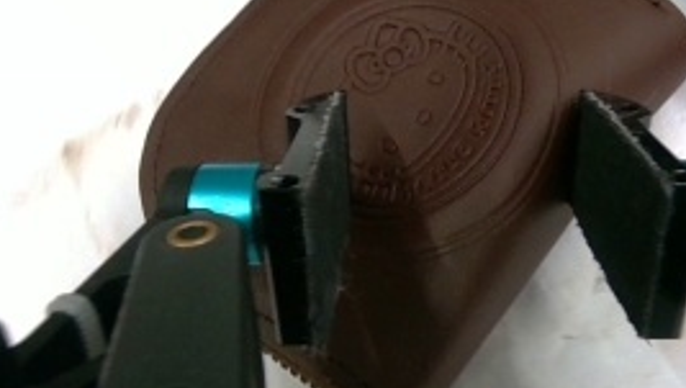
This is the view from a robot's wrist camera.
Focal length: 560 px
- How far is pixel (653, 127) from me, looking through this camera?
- Roughly 4.7 inches.
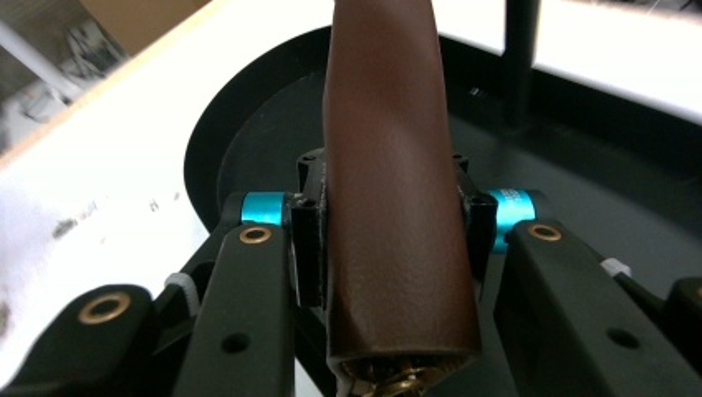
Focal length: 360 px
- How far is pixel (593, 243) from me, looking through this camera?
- Roughly 5.3 inches.
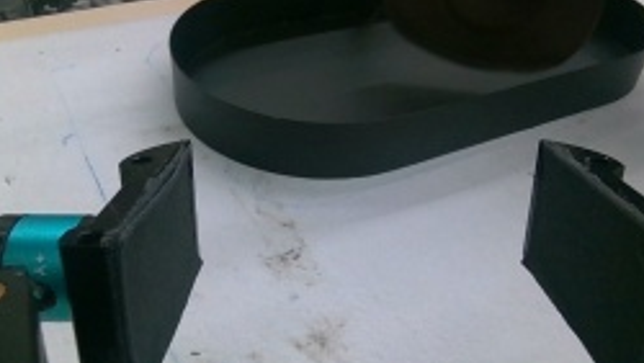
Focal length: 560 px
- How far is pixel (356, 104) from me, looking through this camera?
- Roughly 11.7 inches.
